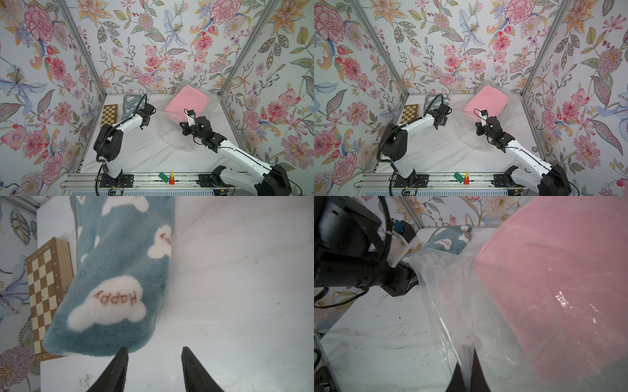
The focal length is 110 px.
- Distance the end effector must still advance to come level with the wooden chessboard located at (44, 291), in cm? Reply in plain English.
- Approx. 16.0 cm.
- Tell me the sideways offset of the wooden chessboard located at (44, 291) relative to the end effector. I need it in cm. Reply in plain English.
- Maybe 25.1 cm to the left.
